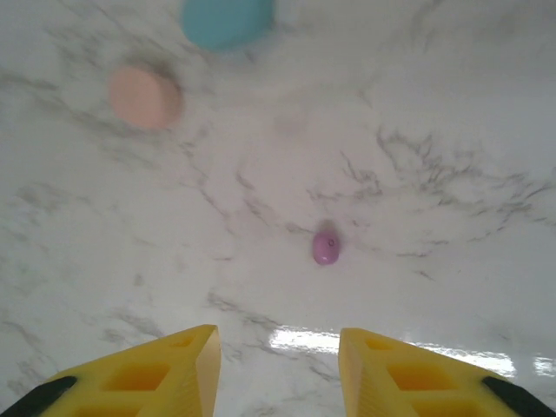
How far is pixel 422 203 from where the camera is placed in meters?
0.195

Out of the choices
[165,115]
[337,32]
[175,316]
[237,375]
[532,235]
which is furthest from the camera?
[175,316]

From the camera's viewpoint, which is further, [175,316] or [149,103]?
[175,316]

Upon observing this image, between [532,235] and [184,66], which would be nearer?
[532,235]

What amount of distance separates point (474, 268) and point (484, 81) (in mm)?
99

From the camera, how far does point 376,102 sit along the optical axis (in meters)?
0.198

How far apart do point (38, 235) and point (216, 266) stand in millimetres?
246

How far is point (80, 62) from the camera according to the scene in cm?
30.7

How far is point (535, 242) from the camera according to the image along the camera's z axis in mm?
173

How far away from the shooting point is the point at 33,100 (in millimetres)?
347

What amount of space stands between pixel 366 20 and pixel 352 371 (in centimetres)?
18.8

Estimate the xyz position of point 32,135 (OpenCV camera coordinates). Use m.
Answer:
(-0.258, -0.080, 0.357)

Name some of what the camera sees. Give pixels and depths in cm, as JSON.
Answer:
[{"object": "loose purple earbud", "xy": [326, 246], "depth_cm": 21.4}]

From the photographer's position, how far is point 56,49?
319 mm

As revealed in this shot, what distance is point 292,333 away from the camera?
248 mm

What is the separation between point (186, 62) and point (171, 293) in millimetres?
189

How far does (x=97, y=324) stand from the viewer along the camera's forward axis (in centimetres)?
35.5

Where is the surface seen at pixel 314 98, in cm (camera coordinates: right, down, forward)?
(2.3, -7.0, 21.4)
